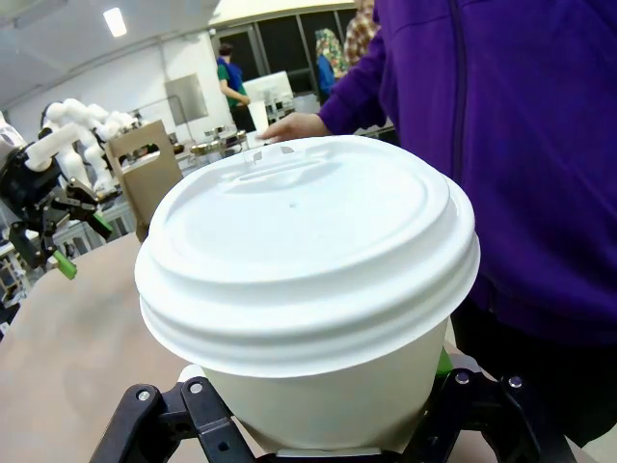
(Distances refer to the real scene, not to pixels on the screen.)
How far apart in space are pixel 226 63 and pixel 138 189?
407.6 centimetres

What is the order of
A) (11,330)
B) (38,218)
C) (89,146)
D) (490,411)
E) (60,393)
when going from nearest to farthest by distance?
(490,411), (60,393), (38,218), (11,330), (89,146)

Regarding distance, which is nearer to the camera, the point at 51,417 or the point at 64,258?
the point at 51,417

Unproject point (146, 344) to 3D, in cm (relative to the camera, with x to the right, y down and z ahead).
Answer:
(-18.9, 12.1, 36.7)

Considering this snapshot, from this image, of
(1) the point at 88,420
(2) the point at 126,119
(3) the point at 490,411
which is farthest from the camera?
(2) the point at 126,119

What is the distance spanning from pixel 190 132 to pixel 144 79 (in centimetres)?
132.4

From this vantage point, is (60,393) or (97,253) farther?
(97,253)

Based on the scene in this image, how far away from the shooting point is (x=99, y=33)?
3.676 m

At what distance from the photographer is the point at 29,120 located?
4578 millimetres

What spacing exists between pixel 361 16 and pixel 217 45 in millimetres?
4543

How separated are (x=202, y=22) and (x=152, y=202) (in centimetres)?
610.2

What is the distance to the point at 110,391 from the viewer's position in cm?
30.4

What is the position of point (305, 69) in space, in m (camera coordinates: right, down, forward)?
(-0.063, -3.262, 6.206)

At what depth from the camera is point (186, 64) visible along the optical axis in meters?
5.461

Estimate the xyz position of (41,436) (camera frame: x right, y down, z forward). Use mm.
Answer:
(-278, 205, 247)

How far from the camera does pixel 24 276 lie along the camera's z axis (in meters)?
1.707

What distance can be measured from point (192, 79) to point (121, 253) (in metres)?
5.947

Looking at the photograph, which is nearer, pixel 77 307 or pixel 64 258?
pixel 64 258

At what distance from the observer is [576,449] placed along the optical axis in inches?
5.72

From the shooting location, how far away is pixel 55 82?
4.598 metres

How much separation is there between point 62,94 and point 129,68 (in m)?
1.336

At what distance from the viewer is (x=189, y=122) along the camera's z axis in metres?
5.826

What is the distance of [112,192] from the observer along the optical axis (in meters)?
2.366
